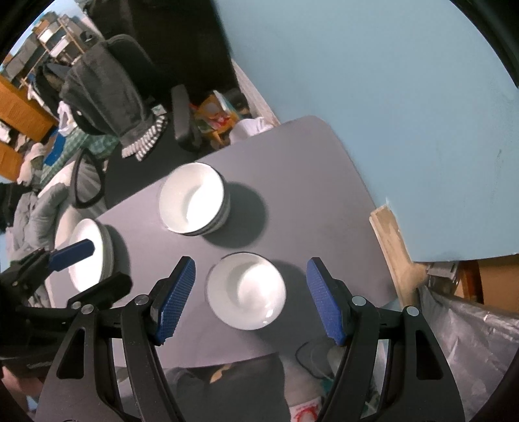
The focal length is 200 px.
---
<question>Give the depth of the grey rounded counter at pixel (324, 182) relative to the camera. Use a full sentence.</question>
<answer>The grey rounded counter at pixel (324, 182) lies at roughly 0.324 m from the camera.</answer>
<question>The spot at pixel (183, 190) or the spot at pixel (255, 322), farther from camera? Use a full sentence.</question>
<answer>Of the spot at pixel (183, 190) and the spot at pixel (255, 322), the camera is farther from the spot at pixel (183, 190).</answer>
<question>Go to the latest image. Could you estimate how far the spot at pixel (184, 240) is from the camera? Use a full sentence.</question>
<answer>The distance between the lens and the spot at pixel (184, 240) is 0.343 m.</answer>
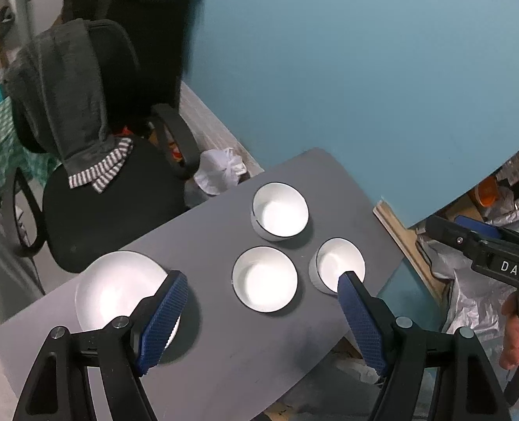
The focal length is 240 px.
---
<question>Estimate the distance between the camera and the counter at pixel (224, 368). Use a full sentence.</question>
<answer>The camera depth at the counter at pixel (224, 368) is 0.331 m.</answer>
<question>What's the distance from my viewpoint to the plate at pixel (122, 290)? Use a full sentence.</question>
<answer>The plate at pixel (122, 290) is at a depth of 0.327 m.</answer>
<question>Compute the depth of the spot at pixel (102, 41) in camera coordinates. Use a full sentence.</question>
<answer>The spot at pixel (102, 41) has a depth from the camera of 0.428 m.</answer>
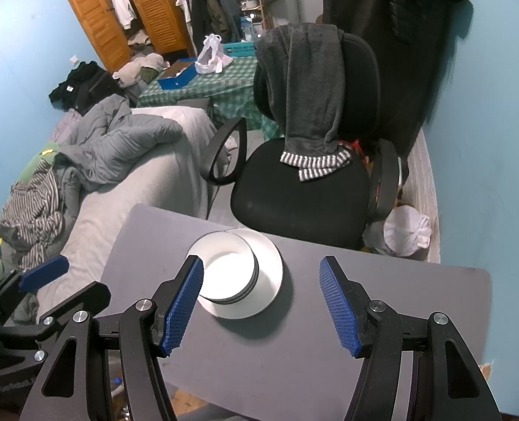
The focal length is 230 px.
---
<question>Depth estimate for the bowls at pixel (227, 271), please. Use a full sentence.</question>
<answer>The estimated depth of the bowls at pixel (227, 271) from the camera is 0.331 m.</answer>
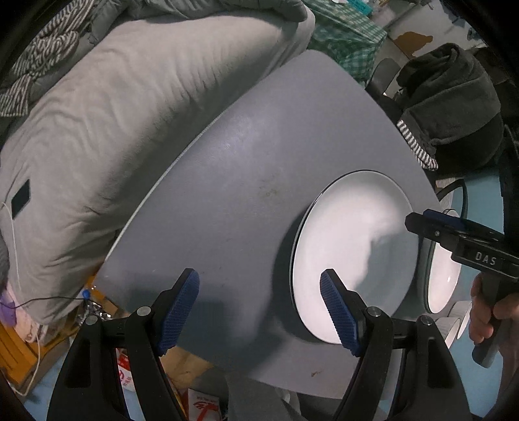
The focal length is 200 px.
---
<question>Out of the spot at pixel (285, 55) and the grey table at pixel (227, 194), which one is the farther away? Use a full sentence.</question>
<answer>Given the spot at pixel (285, 55) and the grey table at pixel (227, 194), the farther one from the lens is the spot at pixel (285, 55).</answer>
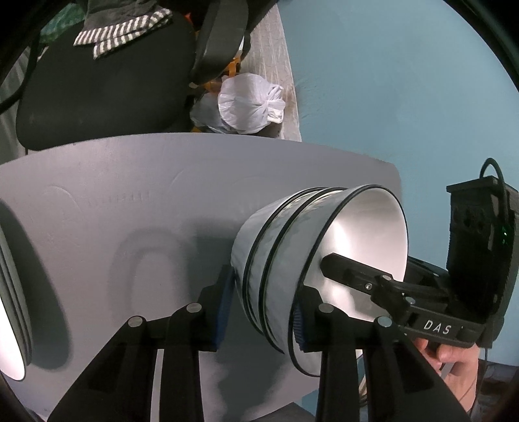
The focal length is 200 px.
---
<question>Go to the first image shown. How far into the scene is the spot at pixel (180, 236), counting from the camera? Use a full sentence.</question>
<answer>The distance between the lens and the spot at pixel (180, 236) is 0.346 m.</answer>
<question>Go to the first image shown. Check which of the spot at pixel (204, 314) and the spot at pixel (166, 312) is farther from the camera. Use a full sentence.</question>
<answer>Ranking the spot at pixel (204, 314) and the spot at pixel (166, 312) by depth, the farther comes out as the spot at pixel (204, 314).</answer>
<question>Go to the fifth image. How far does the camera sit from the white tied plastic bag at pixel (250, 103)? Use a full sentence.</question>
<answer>The white tied plastic bag at pixel (250, 103) appears at a camera distance of 0.501 m.</answer>
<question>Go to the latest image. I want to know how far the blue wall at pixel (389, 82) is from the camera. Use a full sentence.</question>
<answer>Relative to the camera, the blue wall at pixel (389, 82) sits at a depth of 0.251 m.</answer>
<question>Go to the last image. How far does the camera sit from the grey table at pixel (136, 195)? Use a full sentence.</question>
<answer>The distance between the lens and the grey table at pixel (136, 195) is 0.120 m.</answer>
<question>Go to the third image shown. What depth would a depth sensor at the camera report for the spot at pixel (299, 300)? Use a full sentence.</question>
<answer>Measured from the camera, the spot at pixel (299, 300) is 0.402 m away.</answer>
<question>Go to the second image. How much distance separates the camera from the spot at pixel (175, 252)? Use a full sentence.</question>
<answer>Along the camera's viewing axis, the spot at pixel (175, 252) is 0.399 m out.</answer>
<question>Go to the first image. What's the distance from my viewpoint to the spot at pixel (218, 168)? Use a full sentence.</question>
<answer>Measured from the camera, the spot at pixel (218, 168) is 0.364 m away.</answer>
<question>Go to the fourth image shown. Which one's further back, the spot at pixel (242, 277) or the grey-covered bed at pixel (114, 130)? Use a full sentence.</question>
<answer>Of the spot at pixel (242, 277) and the grey-covered bed at pixel (114, 130), the more remote from the camera is the grey-covered bed at pixel (114, 130).</answer>
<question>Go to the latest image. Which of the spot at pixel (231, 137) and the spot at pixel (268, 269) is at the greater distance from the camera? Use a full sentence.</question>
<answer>When the spot at pixel (231, 137) and the spot at pixel (268, 269) are compared by camera distance, the farther is the spot at pixel (231, 137).</answer>
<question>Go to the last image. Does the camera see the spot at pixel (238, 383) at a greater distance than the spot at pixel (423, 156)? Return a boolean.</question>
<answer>False</answer>
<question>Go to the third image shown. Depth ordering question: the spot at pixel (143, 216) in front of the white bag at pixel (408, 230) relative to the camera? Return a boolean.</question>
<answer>True</answer>
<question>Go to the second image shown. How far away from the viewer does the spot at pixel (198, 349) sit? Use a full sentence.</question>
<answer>The range from the camera to the spot at pixel (198, 349) is 0.335 m.</answer>
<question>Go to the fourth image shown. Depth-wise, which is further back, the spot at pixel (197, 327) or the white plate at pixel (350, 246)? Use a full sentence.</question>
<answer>When the spot at pixel (197, 327) and the white plate at pixel (350, 246) are compared by camera distance, the farther is the white plate at pixel (350, 246).</answer>
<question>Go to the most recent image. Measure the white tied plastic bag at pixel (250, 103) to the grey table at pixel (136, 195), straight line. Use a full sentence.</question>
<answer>The vector from the white tied plastic bag at pixel (250, 103) to the grey table at pixel (136, 195) has a length of 0.494 m.</answer>
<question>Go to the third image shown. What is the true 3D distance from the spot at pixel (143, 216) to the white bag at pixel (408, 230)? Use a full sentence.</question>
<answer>A straight line from the spot at pixel (143, 216) to the white bag at pixel (408, 230) would be 0.873 m long.</answer>
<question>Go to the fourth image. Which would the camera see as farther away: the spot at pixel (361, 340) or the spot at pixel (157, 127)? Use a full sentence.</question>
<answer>In terms of distance to the camera, between the spot at pixel (361, 340) and the spot at pixel (157, 127) the larger belongs to the spot at pixel (157, 127).</answer>
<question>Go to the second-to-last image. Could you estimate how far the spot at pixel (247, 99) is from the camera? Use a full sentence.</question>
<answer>The spot at pixel (247, 99) sits 0.162 m from the camera.</answer>
